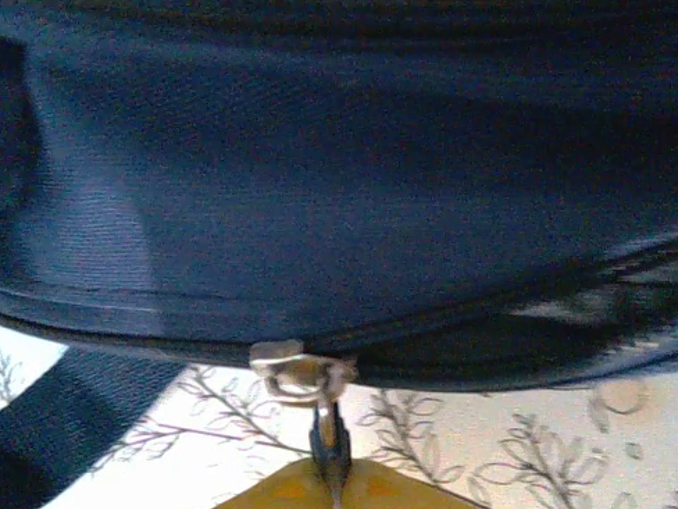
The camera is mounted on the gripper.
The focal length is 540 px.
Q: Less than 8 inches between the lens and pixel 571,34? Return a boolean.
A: true
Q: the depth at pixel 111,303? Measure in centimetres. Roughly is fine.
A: 10 centimetres
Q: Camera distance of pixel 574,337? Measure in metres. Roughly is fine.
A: 0.10 metres
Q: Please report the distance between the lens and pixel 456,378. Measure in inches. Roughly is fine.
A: 4 inches
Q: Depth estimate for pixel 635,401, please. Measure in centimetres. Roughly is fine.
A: 11 centimetres
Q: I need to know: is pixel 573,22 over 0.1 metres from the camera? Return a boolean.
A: false
